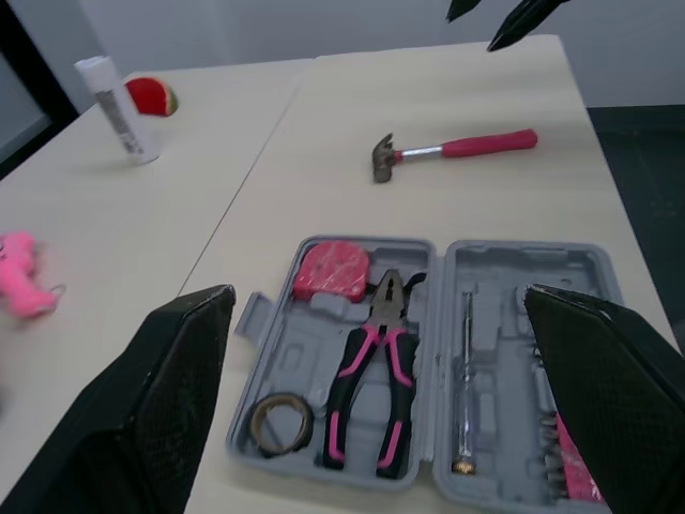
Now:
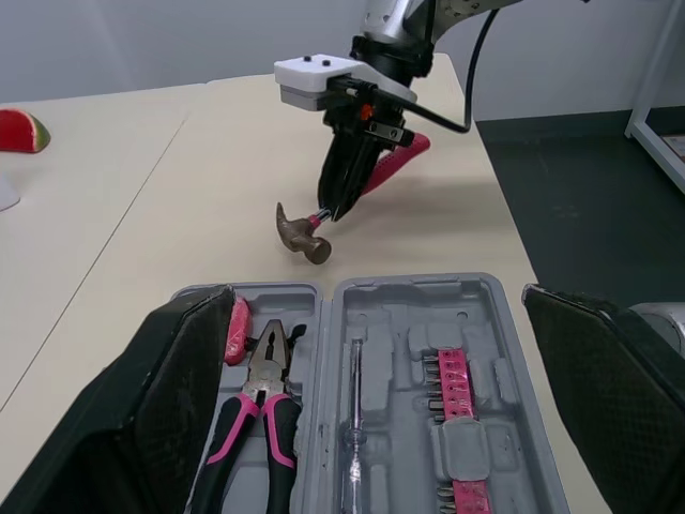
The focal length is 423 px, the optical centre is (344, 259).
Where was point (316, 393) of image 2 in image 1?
[431, 332]
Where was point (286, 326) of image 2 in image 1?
[402, 276]
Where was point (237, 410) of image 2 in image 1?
[363, 338]
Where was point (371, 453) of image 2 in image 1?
[479, 385]
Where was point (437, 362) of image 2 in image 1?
hidden
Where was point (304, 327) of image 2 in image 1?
[423, 275]
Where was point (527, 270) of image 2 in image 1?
[633, 247]
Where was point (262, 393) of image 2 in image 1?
[384, 327]
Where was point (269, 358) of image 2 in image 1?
[389, 299]
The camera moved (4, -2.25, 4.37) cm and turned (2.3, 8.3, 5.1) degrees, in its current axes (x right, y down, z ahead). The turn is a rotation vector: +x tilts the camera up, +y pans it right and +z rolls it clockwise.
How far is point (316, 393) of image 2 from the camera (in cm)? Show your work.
Same point in image 1: (431, 332)
Lens distortion: small
With the camera's turn undone = (431, 332) rotated by (-2.3, -8.3, -5.1) degrees = (376, 343)
Disparity in x = 376 - 316 = 60 px
Pixels from centre = 376 - 344 = 32 px
Depth = (focal length · move right - pixels from centre · move ahead) / disparity = (423 · 4 - 32 · 4.37) / 60 = (1692 - 139.84) / 60 = 1552.16 / 60 = 25.9 cm
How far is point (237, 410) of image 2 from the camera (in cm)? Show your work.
Same point in image 1: (363, 338)
Lens distortion: small
With the camera's turn undone = (363, 338) rotated by (-2.3, -8.3, -5.1) degrees = (309, 357)
Disparity in x = 309 - 237 = 72 px
Pixels from centre = 309 - 344 = -35 px
Depth = (focal length · move right - pixels from centre · move ahead) / disparity = (423 · 4 - (-35) · 4.37) / 72 = (1692 - (-152.95)) / 72 = 1844.95 / 72 = 25.6 cm
